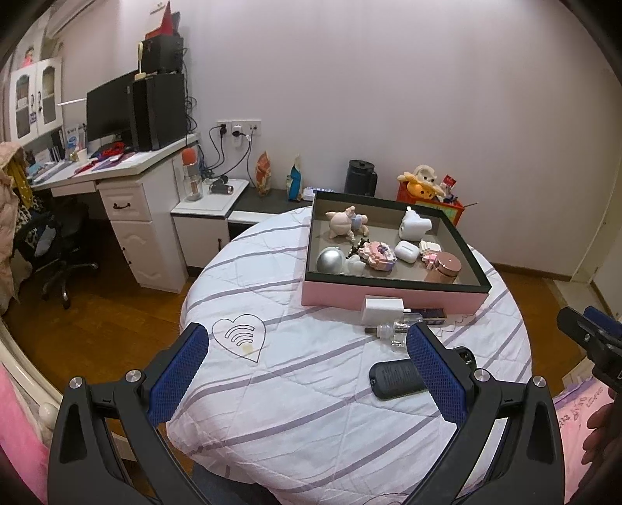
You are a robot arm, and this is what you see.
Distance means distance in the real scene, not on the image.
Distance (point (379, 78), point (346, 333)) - 117.4 cm
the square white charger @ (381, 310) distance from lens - 27.2 cm
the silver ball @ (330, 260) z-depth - 32.0 cm
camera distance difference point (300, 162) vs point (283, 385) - 98.4 cm
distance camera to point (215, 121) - 108.5 cm
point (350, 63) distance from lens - 85.4 cm
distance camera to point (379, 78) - 88.4 cm
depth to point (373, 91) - 93.2 cm
